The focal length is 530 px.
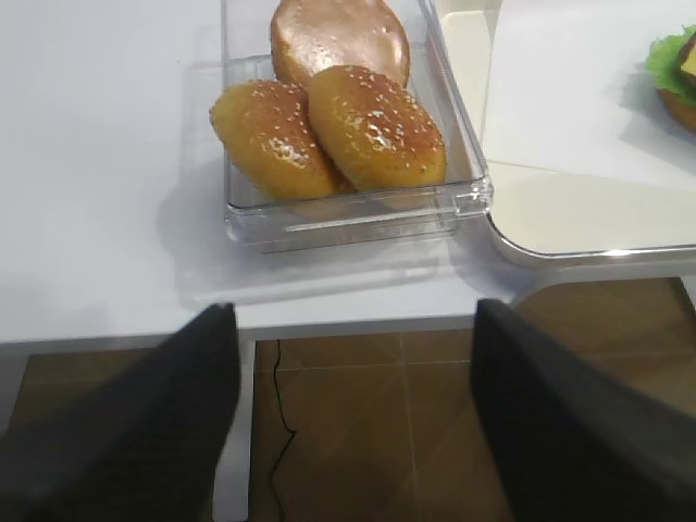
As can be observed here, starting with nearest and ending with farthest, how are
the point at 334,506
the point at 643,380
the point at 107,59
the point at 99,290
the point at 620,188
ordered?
the point at 99,290 → the point at 620,188 → the point at 107,59 → the point at 334,506 → the point at 643,380

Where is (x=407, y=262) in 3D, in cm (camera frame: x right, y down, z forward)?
(3.3, 1.5, 30.1)

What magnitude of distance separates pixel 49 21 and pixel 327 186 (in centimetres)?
31.8

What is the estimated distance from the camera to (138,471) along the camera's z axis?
70 millimetres

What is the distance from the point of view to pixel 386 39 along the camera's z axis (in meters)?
0.358

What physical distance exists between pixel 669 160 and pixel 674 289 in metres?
1.017

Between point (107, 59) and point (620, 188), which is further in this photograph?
point (107, 59)

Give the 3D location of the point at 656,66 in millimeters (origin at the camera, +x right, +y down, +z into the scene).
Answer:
(206, -114, 360)

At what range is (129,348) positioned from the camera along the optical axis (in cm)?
28.6

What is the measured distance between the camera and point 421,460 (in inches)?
39.66

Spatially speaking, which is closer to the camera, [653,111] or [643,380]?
[653,111]

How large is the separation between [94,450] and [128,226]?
10.83 inches

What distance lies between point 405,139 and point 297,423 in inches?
35.06

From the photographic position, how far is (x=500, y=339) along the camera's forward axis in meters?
0.101

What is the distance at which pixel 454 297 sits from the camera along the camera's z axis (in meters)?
0.289

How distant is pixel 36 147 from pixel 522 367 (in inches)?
14.21

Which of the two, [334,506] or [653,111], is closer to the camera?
[653,111]

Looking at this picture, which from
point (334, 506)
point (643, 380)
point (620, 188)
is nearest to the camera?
point (620, 188)

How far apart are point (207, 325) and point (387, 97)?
203mm

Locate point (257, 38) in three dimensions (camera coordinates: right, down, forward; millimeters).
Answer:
(-71, -153, 414)

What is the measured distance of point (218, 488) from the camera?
0.974 metres

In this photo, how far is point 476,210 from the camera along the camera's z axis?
276 millimetres

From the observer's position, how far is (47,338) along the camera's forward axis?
27.5cm
